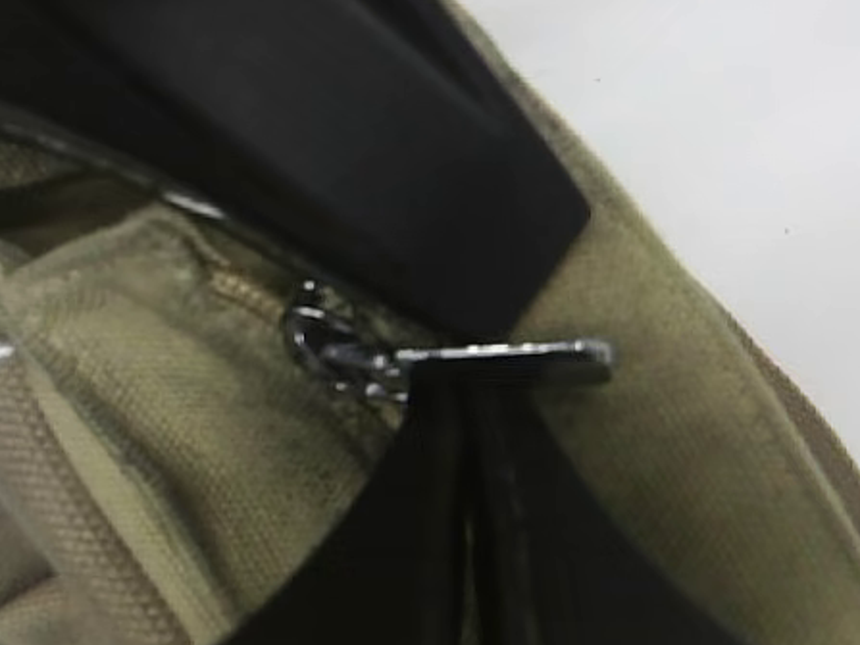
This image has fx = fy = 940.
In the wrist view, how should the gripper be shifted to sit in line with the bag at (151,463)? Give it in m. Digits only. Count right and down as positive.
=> (-0.041, 0.000)
